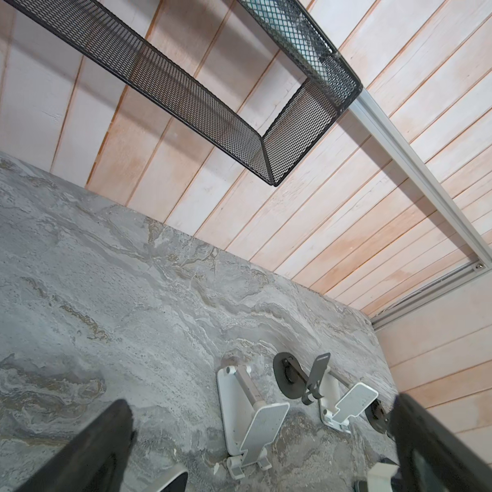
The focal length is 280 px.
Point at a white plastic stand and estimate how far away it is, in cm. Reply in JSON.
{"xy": [253, 419], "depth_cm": 35.7}
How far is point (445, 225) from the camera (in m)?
0.68
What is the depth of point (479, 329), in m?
0.75
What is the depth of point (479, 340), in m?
0.74
